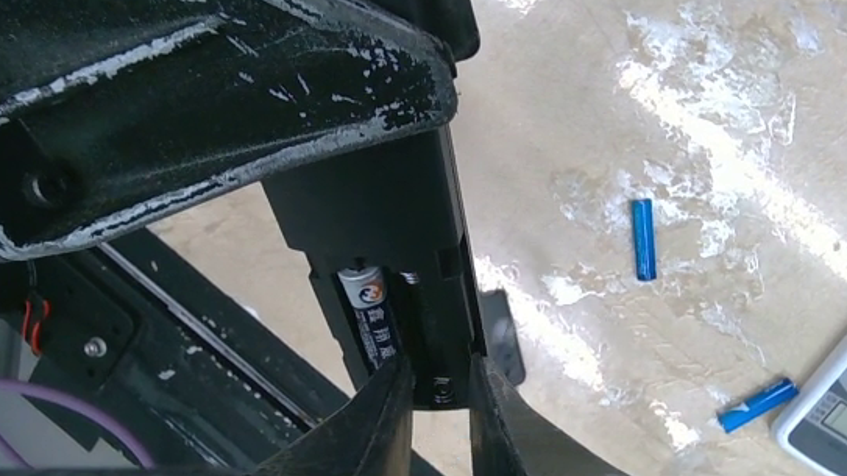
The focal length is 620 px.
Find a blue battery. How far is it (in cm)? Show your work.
Location: (780, 394)
Opposite edges: (721, 425), (794, 385)
Span in the image = sqrt((794 - 721)^2 + (425 - 385)^2) = 83 px
True span ≈ 4.3 cm
Distance = focal length * true span / span in the image = 620 * 4.3 / 83 = 32.1 cm
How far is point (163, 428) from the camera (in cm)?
41.9
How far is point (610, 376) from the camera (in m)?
0.35
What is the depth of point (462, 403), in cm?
15.5
